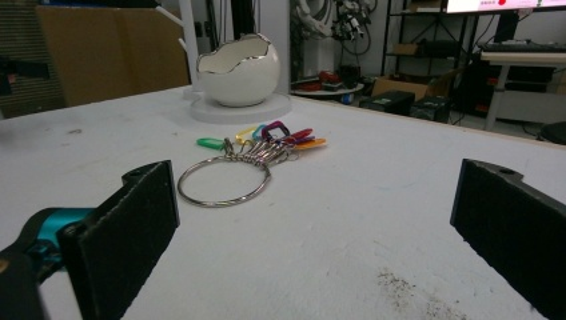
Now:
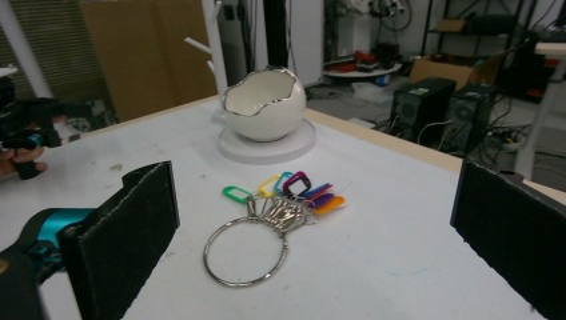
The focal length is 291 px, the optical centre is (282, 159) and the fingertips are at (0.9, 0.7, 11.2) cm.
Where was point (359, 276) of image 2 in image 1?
[348, 192]
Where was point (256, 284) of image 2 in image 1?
[239, 203]
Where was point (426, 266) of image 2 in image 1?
[414, 182]
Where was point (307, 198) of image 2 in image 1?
[288, 137]
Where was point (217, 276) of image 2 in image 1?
[194, 199]
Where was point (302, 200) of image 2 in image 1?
[282, 140]
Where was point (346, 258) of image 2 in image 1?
[333, 180]
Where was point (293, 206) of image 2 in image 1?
[273, 144]
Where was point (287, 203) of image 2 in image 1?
[267, 143]
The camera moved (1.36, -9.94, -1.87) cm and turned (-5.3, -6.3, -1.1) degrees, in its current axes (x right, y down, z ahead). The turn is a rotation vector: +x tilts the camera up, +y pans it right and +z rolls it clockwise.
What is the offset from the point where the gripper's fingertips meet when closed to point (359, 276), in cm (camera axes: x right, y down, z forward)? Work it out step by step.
In image 1: (348, 192)
Lens distortion: small
Corrected for the turn = (348, 192) rotated by (5.3, 6.3, 1.1) degrees = (382, 167)
Shift in y = 167 - 276 = -109 px
Pixels from centre = 167 - 159 = 8 px
Depth = (focal length * move down - pixels from centre * move ahead) / shift = (291 * (-9.94) - 8 * (-1.87)) / (-109) = (-2892.54 - (-14.96)) / (-109) = -2877.58 / (-109) = 26.4 cm
Right of the camera = (x - centre x) * depth / focal length = (359 - 282) * 26.4 / 291 = 7.0 cm
Down from the camera = (y - centre y) * depth / focal length = (276 - 159) * 26.4 / 291 = 10.6 cm
Offset = (right, down, depth) - fingertips = (7.0, 10.6, 26.4) - (0.9, 0.7, 11.2) = (6.1, 9.9, 15.2) cm
Between the fingers? no
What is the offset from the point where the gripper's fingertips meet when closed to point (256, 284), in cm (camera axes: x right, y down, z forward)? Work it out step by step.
In image 1: (239, 203)
Lens distortion: small
Corrected for the turn = (239, 203) rotated by (5.3, 6.3, 1.1) degrees = (271, 175)
Shift in y = 175 - 284 = -109 px
Pixels from centre = 175 - 159 = 16 px
Depth = (focal length * move down - pixels from centre * move ahead) / shift = (291 * (-9.94) - 16 * (-1.87)) / (-109) = (-2892.54 - (-29.92)) / (-109) = -2862.62 / (-109) = 26.3 cm
Right of the camera = (x - centre x) * depth / focal length = (256 - 282) * 26.3 / 291 = -2.3 cm
Down from the camera = (y - centre y) * depth / focal length = (284 - 159) * 26.3 / 291 = 11.3 cm
Offset = (right, down, depth) - fingertips = (-2.3, 11.3, 26.3) - (0.9, 0.7, 11.2) = (-3.2, 10.6, 15.1) cm
Between the fingers? no
